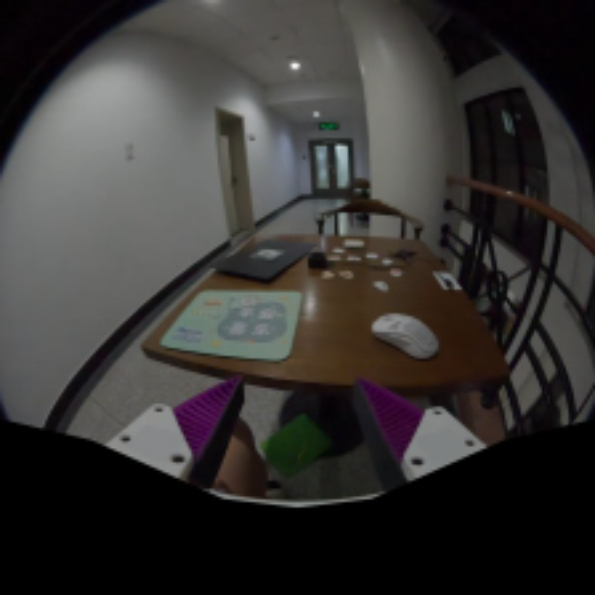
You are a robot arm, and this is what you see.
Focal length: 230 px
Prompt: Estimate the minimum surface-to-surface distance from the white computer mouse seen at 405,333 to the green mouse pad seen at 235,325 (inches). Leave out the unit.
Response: 5.3

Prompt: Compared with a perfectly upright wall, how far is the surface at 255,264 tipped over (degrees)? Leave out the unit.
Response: 88

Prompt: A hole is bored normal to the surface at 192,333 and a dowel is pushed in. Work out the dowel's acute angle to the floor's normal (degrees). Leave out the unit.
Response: 1

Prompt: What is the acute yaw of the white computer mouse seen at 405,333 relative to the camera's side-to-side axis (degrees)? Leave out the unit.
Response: 45

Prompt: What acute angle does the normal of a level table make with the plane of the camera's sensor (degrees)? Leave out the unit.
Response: 31

